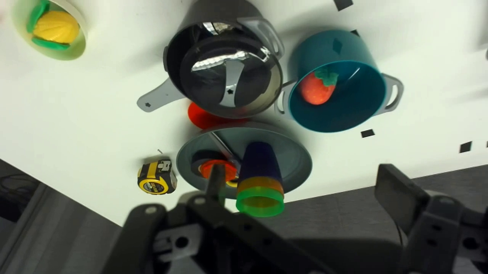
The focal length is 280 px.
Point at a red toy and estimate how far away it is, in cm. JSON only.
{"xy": [315, 90], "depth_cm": 36.2}
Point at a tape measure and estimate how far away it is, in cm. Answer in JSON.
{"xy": [157, 177], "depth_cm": 54.5}
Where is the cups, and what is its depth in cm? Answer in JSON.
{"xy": [260, 166], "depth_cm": 45.8}
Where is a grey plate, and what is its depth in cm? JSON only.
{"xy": [301, 163], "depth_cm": 52.1}
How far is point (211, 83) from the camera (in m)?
0.308
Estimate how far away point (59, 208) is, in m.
1.830
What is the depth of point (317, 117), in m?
0.388
